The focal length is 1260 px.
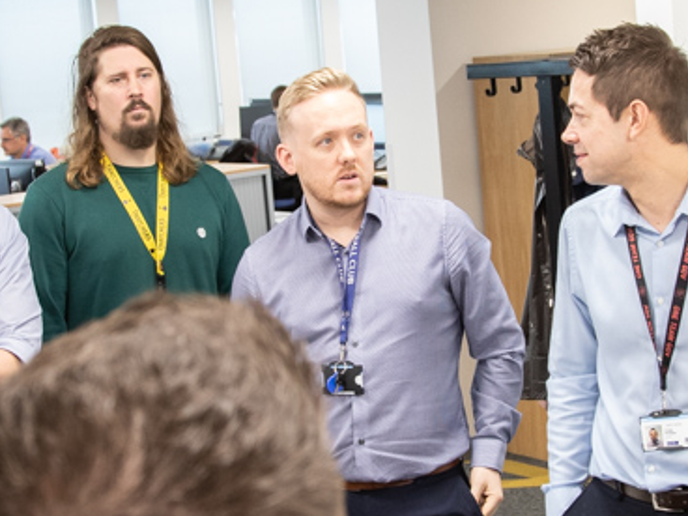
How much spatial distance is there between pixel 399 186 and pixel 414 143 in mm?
230

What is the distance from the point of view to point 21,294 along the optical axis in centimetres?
274

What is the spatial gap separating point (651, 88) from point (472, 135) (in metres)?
3.39

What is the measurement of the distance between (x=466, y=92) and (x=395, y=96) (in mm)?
342

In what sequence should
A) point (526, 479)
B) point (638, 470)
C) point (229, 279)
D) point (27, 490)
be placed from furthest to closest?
point (526, 479) > point (229, 279) > point (638, 470) > point (27, 490)

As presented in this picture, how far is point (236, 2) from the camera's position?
590 inches

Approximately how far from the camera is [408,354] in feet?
8.65

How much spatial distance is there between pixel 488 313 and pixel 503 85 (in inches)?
122

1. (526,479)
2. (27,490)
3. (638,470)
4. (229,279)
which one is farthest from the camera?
(526,479)

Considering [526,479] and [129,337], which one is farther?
[526,479]

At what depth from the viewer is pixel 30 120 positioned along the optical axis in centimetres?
1366

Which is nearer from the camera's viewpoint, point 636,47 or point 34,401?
point 34,401

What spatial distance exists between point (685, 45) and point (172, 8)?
11437 millimetres

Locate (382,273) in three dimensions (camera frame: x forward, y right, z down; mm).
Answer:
(2643, 77, 31)

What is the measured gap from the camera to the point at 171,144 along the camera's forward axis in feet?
10.7

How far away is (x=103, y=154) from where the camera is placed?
320 centimetres

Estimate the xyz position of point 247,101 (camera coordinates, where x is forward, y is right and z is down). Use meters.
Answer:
(15.38, -1.19, -1.93)

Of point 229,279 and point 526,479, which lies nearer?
point 229,279

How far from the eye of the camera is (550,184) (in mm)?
4877

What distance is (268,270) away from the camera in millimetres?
2727

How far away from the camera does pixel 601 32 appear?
263cm

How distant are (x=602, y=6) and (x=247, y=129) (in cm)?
645

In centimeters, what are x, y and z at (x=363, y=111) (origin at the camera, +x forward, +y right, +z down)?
(270, 4, -32)
